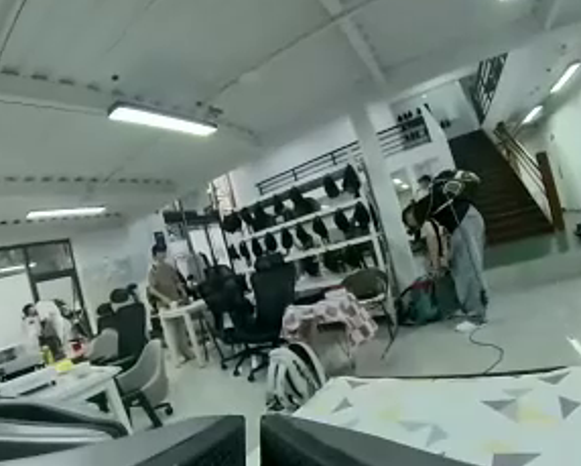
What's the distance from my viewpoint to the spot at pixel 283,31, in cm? 258.8cm
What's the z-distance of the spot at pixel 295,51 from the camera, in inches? 116.2in
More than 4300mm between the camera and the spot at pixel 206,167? Yep
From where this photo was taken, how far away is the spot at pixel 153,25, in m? 2.013m
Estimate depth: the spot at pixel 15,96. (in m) 1.732m
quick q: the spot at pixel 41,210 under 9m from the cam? Yep
